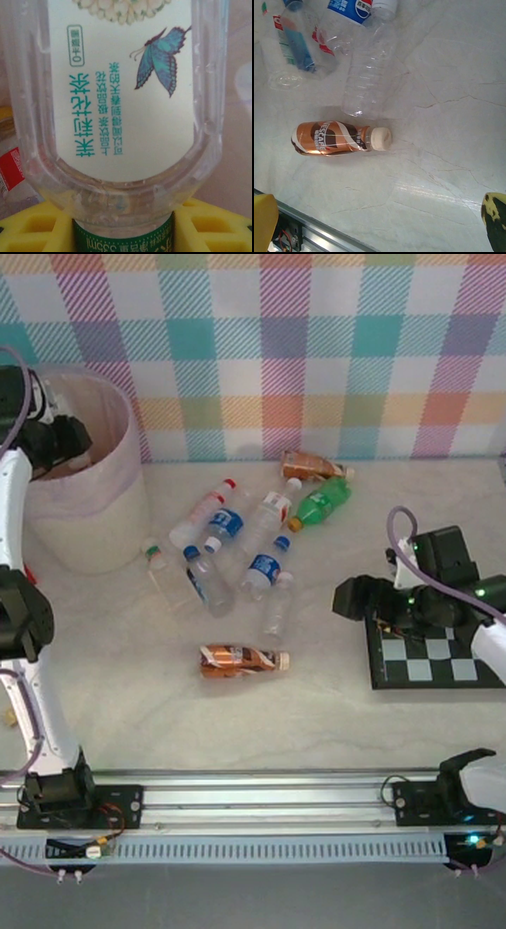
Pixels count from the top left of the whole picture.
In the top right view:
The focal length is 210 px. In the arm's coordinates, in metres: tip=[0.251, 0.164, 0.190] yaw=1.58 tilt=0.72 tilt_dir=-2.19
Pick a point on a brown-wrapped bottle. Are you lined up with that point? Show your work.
Brown-wrapped bottle: at (333, 139)
Where the gripper would land if lowered vertically: (467, 148)
Offset right in the image ~ -0.170 m
Offset up in the image ~ 0.006 m
Image right, in the arm's axes = (cos(yaw), sin(yaw)) = (cos(1.58), sin(1.58)) = (-0.009, 1.000)
Image up, in the arm's axes = (-sin(yaw), cos(yaw)) = (-1.000, -0.009)
Move = offset right * image right + offset up * image up = -0.170 * (-0.009, 1.000) + 0.006 * (-1.000, -0.009) = (-0.004, -0.170) m
Target = tip + move = (0.251, 0.164) + (-0.004, -0.170) = (0.247, -0.006) m
Length of the move = sqrt((-0.004)**2 + (-0.170)**2) = 0.170 m
Lined up (within 0.02 m)? 0.170 >= 0.02, so no
